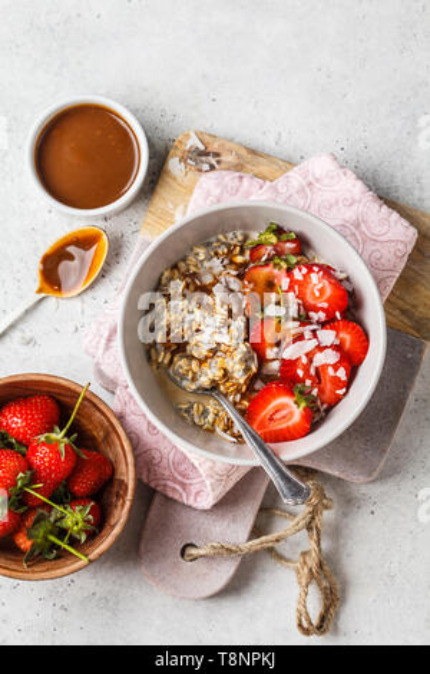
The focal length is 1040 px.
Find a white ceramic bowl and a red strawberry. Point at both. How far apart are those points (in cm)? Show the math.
White ceramic bowl: at (248, 222), depth ≈ 63.6 cm
Red strawberry: at (52, 459), depth ≈ 63.5 cm
Gap across the image ≈ 18.9 cm
Depth gap = 63.6 − 63.5 = 0.1 cm
Straight-line distance = √(gap across the image² + depth gap²) = √(18.9² + 0.1²) = 18.9 cm
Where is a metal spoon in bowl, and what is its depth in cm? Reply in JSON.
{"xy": [260, 449], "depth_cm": 59.2}
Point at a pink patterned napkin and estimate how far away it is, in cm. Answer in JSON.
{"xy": [231, 187], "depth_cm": 68.2}
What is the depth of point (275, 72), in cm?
72.6
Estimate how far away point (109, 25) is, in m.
0.74
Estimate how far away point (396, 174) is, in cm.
71.5
